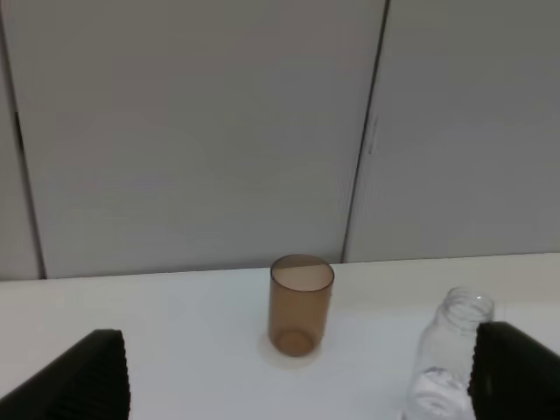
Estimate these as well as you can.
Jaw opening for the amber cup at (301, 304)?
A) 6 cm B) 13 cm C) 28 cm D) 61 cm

A

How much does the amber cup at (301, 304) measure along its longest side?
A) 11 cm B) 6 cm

A

